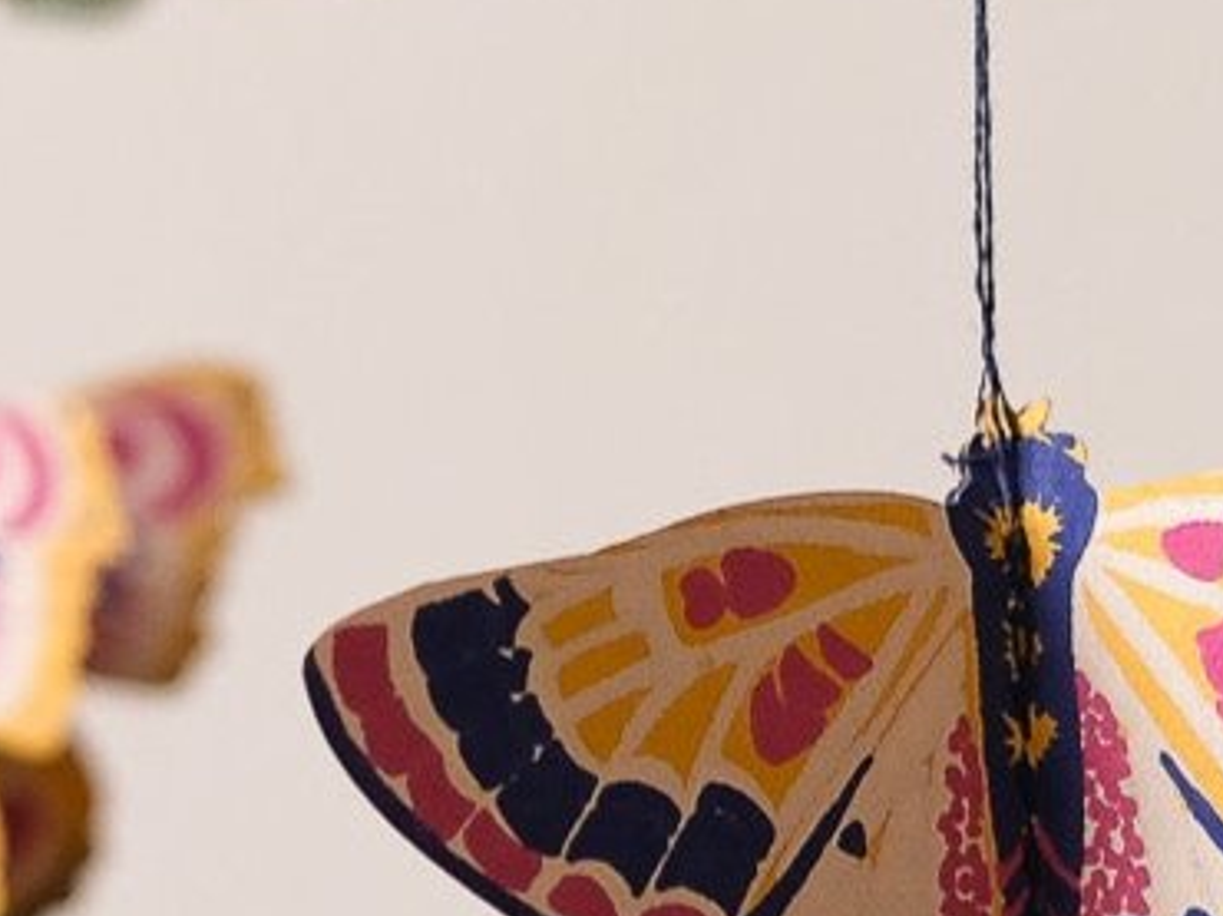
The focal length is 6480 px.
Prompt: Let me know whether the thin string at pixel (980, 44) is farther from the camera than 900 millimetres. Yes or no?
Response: No

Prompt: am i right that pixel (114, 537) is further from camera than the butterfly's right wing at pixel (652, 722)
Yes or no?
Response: Yes

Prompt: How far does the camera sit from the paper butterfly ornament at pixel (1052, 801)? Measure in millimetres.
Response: 521 millimetres

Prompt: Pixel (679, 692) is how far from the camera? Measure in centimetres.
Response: 51.0 centimetres

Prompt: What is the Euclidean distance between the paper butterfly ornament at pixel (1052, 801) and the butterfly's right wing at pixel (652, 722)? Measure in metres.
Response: 0.035 metres

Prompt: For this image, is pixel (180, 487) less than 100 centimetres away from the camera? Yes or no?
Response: Yes

